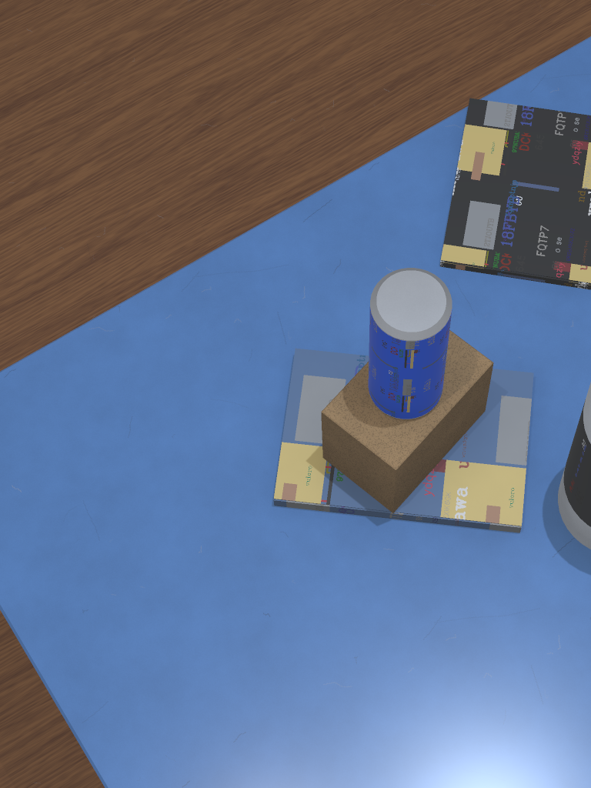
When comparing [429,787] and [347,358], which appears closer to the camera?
[429,787]

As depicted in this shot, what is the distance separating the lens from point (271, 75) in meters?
2.482

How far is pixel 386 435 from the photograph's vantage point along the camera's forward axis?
3.966 ft

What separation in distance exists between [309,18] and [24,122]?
0.446 metres

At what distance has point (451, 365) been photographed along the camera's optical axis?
1.230 m

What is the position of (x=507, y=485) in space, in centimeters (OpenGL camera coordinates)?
(15.9, -6.8, -128.5)

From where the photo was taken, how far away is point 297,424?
1.310 metres

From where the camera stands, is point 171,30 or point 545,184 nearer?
point 545,184

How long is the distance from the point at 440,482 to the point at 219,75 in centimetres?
132.7

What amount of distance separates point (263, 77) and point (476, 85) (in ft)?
1.010

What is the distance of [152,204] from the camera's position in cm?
239.9

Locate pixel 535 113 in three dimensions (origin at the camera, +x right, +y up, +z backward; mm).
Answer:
(200, 233, -1424)

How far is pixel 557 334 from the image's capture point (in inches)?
53.12

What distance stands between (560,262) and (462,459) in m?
0.190

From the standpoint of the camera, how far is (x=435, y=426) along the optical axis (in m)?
1.211

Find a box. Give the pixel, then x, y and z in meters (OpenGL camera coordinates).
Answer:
(399, 443), at (0.073, -0.035, -1.206)

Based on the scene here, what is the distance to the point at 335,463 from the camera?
1285 millimetres

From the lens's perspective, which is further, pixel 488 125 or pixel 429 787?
pixel 488 125
